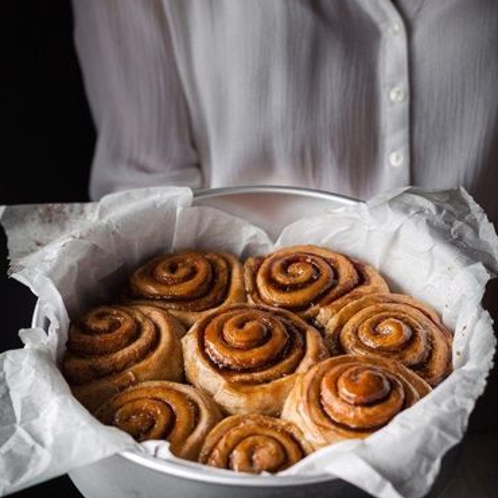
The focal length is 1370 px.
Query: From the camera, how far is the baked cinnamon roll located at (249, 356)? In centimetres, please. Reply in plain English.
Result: Its depth is about 73.6 centimetres.
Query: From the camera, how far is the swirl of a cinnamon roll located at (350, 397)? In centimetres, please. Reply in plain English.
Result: Its depth is about 69.9 centimetres.
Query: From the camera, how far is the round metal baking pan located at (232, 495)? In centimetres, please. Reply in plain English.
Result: Its depth is about 65.1 centimetres.
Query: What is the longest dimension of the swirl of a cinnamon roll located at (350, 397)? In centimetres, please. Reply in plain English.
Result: My estimate is 7.4 centimetres.
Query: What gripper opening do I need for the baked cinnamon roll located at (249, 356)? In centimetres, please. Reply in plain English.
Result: I'd put it at 7.7 centimetres.
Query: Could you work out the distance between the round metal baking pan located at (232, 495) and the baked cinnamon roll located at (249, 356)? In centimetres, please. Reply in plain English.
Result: Around 10.5 centimetres.
